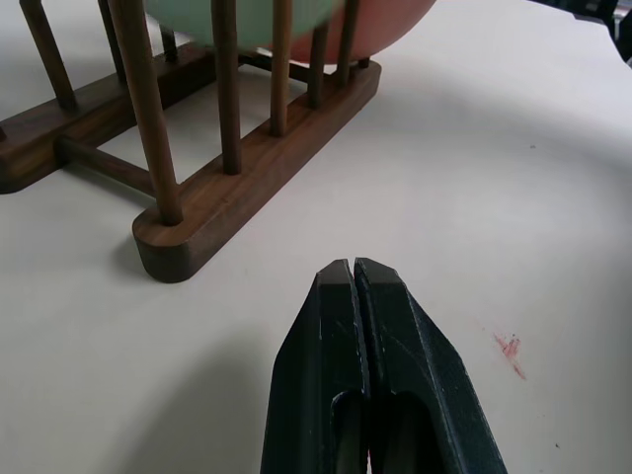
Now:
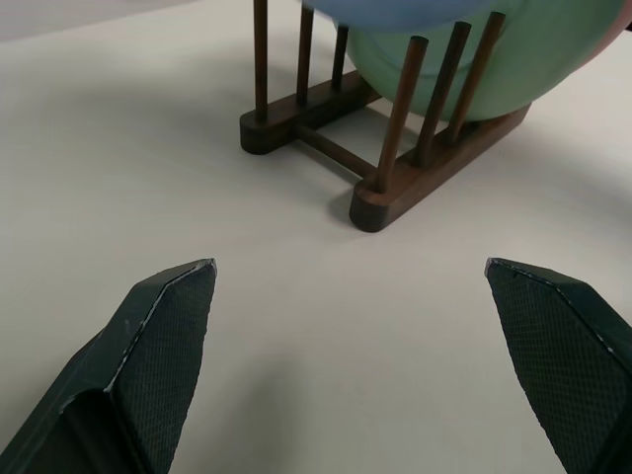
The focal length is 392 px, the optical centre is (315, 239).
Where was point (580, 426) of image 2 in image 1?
on the gripper
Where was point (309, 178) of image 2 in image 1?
[87, 215]
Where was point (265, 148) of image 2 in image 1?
[14, 182]
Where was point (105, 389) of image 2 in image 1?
on the gripper
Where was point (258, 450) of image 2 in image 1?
out of view
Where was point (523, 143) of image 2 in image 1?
[379, 115]
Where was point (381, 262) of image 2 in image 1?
[190, 328]
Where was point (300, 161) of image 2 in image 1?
[76, 192]
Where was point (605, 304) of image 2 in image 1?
on the gripper
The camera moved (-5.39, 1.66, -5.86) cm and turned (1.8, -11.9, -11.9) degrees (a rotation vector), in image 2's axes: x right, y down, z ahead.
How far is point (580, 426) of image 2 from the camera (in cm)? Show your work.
In image 1: it moves with the camera, so can't triangulate
Estimated depth ≈ 6.7 cm
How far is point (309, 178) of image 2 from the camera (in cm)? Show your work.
In image 1: (87, 215)
Lens distortion: small
Corrected for the turn = (87, 215) rotated by (-1.8, 11.9, 11.9) degrees = (193, 195)
Disparity in x = 193 - 309 = -116 px
Pixels from centre = 193 - 315 = -122 px
Depth = (focal length * move right - pixels from centre * move ahead) / disparity = (392 * (-5.39) - (-122) * (-5.86)) / (-116) = (-2112.88 - 714.92) / (-116) = -2827.8 / (-116) = 24.4 cm
